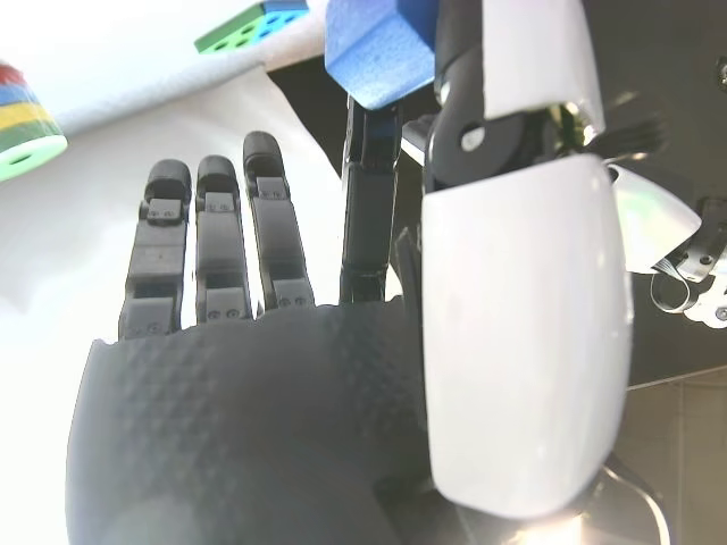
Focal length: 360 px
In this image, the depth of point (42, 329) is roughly 29 cm.
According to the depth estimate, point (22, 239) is 29 cm from the camera.
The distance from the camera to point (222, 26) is 26 cm.
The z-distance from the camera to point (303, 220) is 41 cm.
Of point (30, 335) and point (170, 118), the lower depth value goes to point (30, 335).
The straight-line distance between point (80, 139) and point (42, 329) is 18 cm.
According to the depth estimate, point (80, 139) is 33 cm from the camera.
